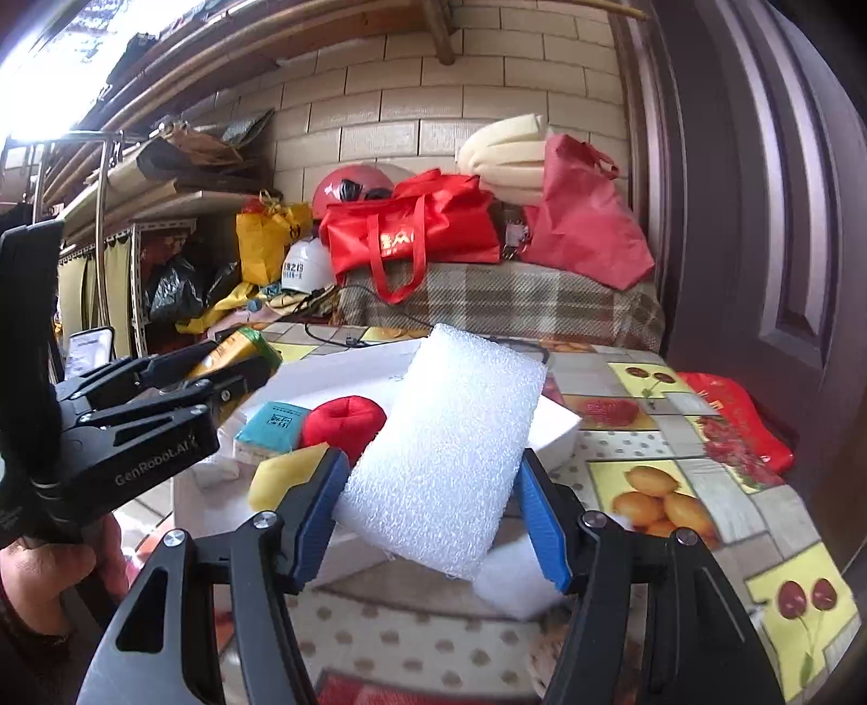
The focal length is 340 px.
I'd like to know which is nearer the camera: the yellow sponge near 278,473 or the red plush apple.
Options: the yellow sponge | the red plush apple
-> the yellow sponge
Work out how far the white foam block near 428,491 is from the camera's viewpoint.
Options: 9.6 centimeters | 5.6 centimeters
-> 9.6 centimeters
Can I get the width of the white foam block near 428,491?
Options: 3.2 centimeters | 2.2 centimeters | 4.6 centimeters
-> 4.6 centimeters
